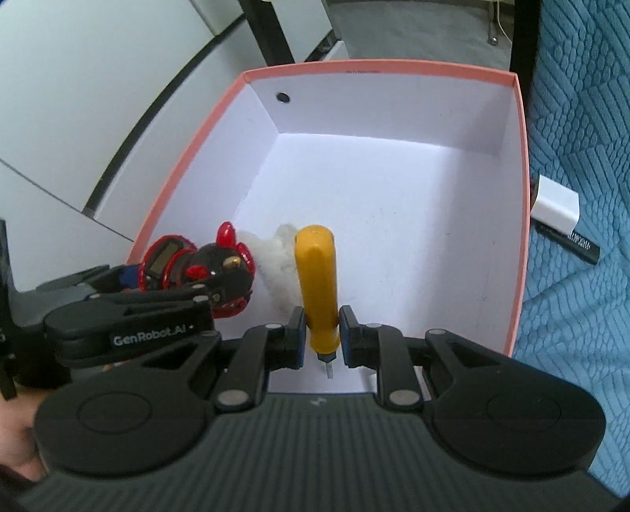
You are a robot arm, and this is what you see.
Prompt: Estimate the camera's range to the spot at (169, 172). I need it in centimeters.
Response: About 42.7 centimeters.

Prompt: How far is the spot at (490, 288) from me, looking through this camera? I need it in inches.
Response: Around 8.4 inches.

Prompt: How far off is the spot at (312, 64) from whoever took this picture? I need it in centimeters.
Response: Roughly 26.5 centimeters from the viewpoint.

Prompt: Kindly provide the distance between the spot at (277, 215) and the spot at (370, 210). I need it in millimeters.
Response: Around 110 millimeters.

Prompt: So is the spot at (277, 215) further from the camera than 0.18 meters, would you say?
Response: Yep.

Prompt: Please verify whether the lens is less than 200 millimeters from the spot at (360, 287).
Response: Nope.

